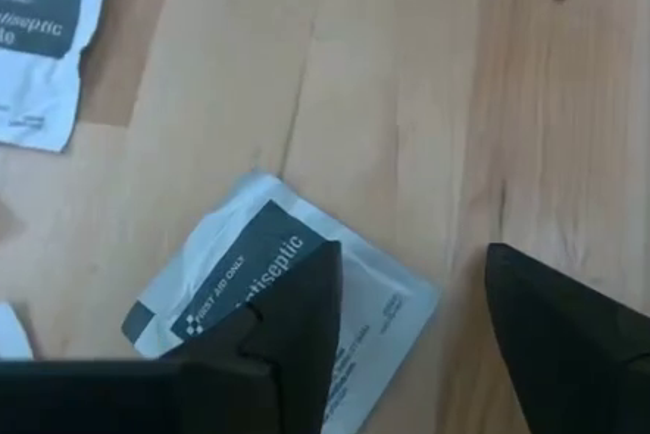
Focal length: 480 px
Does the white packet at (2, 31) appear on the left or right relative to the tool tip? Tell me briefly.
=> The answer is left.
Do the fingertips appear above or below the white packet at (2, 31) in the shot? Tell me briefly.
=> The fingertips appear below the white packet at (2, 31) in the shot.
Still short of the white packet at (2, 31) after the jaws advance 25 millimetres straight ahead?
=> yes
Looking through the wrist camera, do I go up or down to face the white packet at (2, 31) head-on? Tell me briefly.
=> Up, toward the white packet at (2, 31).
